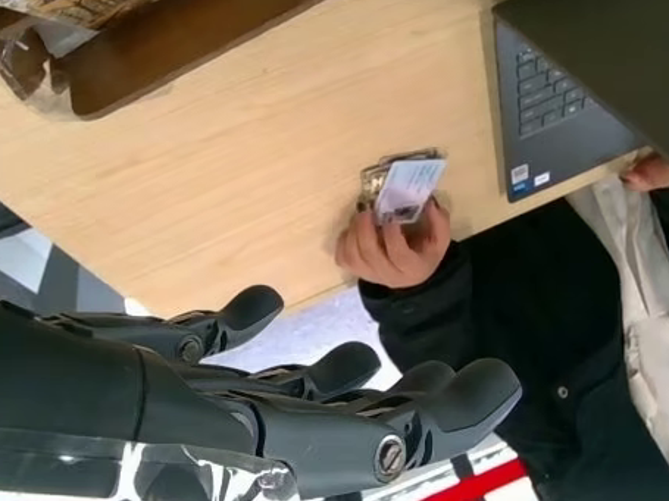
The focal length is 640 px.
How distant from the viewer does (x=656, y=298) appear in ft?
2.620

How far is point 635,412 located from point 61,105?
0.750 meters

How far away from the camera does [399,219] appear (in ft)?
1.917

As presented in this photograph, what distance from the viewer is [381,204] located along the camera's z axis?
0.560m

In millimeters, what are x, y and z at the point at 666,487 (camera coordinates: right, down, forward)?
(402, 285, 767)

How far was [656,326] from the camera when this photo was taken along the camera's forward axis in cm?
79.3

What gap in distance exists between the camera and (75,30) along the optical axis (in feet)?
0.768

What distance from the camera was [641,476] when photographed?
762mm

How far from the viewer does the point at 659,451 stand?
76.7cm

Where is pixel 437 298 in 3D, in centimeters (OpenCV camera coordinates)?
(10.6, 4.9, 65.3)

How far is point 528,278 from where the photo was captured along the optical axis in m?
0.807

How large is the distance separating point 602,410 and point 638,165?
29.7 cm

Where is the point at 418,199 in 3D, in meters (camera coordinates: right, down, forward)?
(0.076, -0.047, 0.573)

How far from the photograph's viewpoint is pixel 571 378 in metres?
0.750
